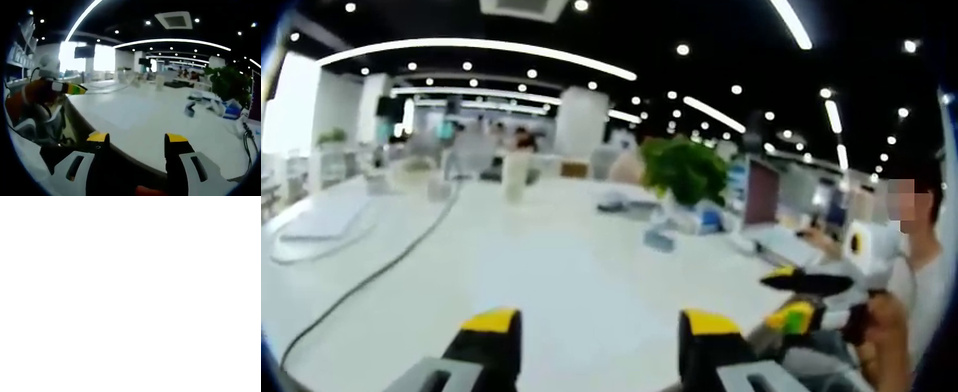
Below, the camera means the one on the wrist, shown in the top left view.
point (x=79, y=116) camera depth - 10.9 inches.
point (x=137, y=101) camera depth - 17.3 inches.
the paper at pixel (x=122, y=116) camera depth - 11.4 inches.
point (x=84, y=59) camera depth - 148.3 inches.
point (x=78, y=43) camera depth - 127.0 inches.
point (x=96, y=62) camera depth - 172.1 inches.
